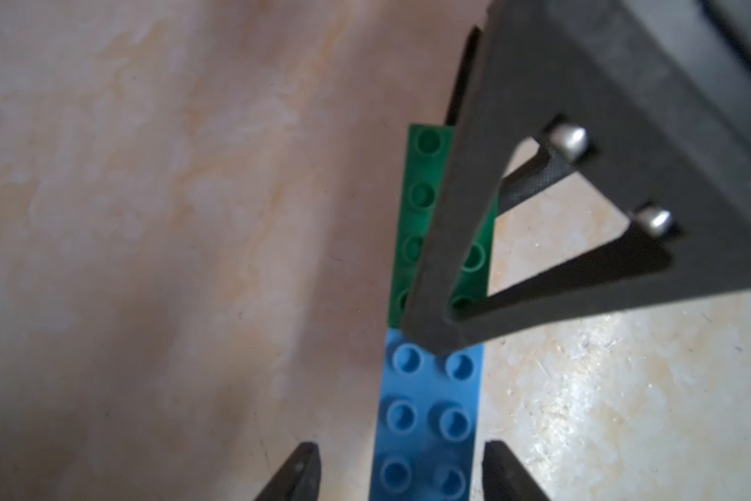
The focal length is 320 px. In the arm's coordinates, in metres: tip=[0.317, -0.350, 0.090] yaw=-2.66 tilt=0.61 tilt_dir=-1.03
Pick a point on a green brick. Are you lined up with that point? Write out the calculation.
Green brick: pixel (429, 140)
Where the gripper would land if it went straight down: (398, 458)
Error right in the image ≈ 0.010 m
Error up in the image ≈ 0.093 m
Image right, in the arm's axes = (cos(yaw), sin(yaw)) = (cos(-2.66), sin(-2.66)) = (-0.886, -0.463)
Image up, in the arm's axes = (-sin(yaw), cos(yaw)) = (0.463, -0.886)
Move = error right * image right + error up * image up = 0.010 * (-0.886, -0.463) + 0.093 * (0.463, -0.886) = (0.034, -0.087) m
New position = tip + move = (0.317, -0.350) + (0.034, -0.087) = (0.351, -0.437) m
Length of the move = sqrt(0.034^2 + (-0.087)^2) = 0.093 m
Lined up (within 0.02 m)? 0.093 >= 0.02, so no
